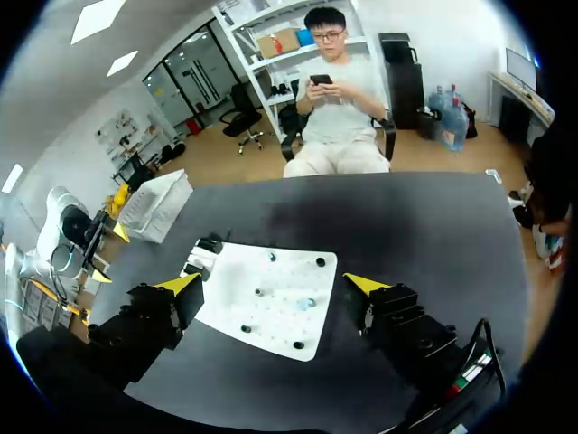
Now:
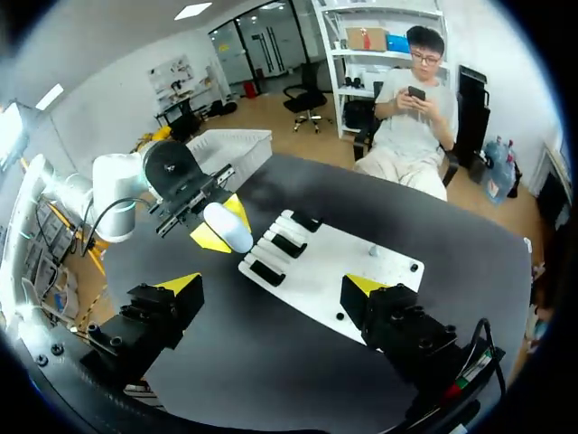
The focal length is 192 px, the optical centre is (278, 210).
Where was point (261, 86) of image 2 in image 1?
[203, 120]
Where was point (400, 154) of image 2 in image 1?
[329, 142]
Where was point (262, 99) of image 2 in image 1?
[207, 133]
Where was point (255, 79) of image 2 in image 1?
[195, 114]
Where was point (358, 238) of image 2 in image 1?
[259, 247]
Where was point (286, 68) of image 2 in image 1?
[222, 95]
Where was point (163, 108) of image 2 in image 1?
[117, 167]
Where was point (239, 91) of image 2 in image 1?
[185, 131]
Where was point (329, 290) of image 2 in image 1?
[236, 305]
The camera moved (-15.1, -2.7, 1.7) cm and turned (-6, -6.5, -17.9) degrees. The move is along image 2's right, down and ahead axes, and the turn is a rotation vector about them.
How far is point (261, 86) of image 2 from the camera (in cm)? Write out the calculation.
In image 1: (203, 120)
Lens distortion: too large to triangulate
Depth ~ 406.6 cm
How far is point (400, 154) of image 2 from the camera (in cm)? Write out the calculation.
In image 1: (329, 142)
Lens distortion: too large to triangulate
Depth ~ 76.3 cm
